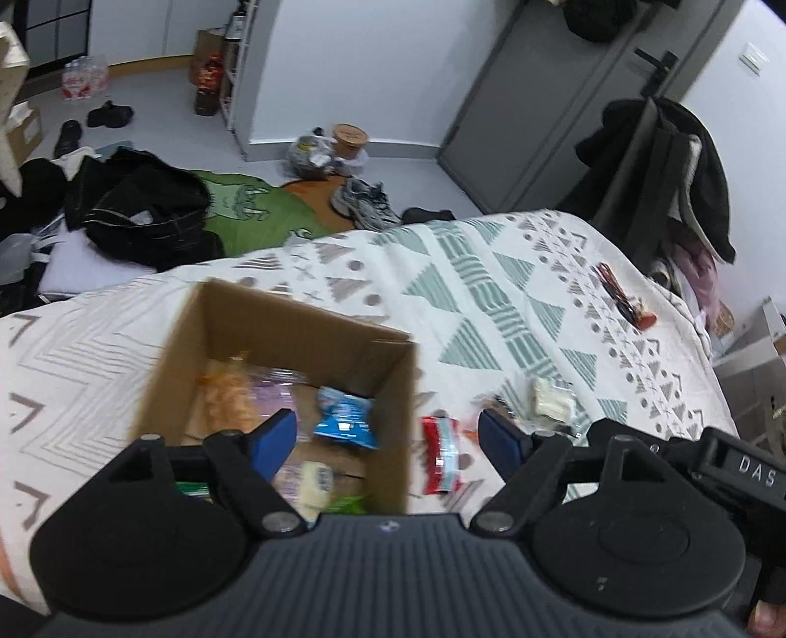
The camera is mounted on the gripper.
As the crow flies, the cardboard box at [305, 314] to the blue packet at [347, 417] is 0.082 m.
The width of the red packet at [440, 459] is 0.029 m.
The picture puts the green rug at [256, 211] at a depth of 0.982 m.
